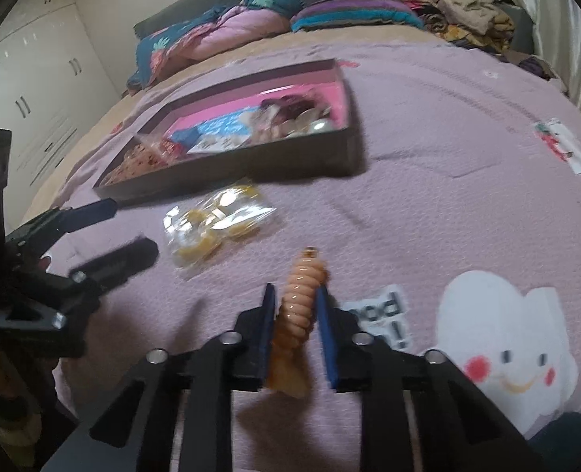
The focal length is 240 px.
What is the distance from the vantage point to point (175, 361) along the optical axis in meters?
0.068

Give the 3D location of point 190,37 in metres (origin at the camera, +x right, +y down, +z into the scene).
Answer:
(-0.519, -1.005, 0.842)

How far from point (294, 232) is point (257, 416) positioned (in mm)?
114

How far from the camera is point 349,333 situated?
82 millimetres

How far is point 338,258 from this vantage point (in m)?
0.140

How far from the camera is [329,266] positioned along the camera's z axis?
0.139 meters

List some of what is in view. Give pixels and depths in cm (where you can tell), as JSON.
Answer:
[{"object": "purple blanket", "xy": [436, 169], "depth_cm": 15.3}, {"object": "orange spiral hair tie", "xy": [300, 308]}]

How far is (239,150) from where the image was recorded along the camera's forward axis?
0.170 m

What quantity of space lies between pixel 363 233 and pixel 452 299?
0.221 ft

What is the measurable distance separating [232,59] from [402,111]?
0.804 meters

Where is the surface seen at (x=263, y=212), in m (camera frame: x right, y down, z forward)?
(-0.019, -0.016, 0.169)

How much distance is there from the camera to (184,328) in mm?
137

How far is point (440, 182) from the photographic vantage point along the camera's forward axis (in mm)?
146

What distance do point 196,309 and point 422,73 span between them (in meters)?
0.405

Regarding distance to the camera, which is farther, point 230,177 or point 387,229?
point 230,177

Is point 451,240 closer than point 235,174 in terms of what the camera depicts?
Yes

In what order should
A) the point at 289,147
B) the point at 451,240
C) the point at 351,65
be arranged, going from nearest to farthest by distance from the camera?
the point at 451,240 < the point at 289,147 < the point at 351,65

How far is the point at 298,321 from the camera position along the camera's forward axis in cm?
11.1
